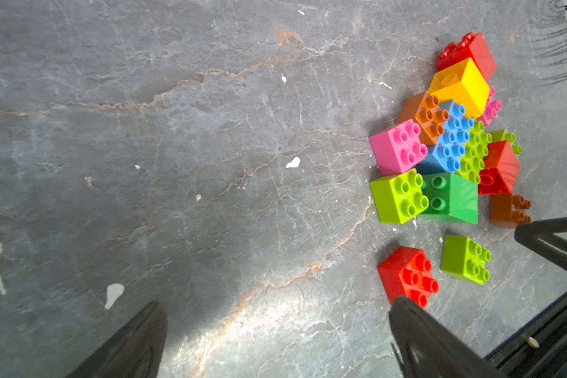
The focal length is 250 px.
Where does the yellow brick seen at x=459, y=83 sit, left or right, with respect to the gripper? right
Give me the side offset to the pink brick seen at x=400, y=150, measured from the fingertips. right 3.7 inches
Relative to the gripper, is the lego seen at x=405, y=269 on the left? no
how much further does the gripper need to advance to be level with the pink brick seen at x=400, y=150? roughly 4.4 inches
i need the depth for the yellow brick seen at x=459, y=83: roughly 8.5 inches
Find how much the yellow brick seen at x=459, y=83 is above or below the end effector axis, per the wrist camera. up 2.2 inches
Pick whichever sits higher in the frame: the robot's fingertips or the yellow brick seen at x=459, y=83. the yellow brick seen at x=459, y=83
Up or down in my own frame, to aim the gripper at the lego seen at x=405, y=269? down
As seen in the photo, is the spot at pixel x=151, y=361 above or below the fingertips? below
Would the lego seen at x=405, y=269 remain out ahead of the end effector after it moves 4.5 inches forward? no
